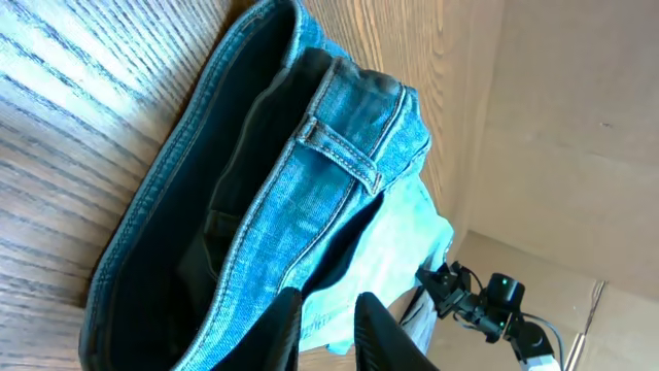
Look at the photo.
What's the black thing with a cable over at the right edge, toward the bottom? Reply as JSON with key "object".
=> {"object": "robot gripper"}
Work out whether, in its camera frame, the gripper shifts up or down to point straight at the waistband seen at (340, 155).
=> up
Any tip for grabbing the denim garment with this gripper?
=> Pinch a single layer of fabric at the raised edge and lift slowly so it doesn't bunch up.
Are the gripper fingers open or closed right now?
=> Open
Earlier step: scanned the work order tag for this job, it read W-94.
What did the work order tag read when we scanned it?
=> W-94
What advance is still needed to bring the fingertips level with the waistband seen at (340, 155)?
=> 6.5 centimetres
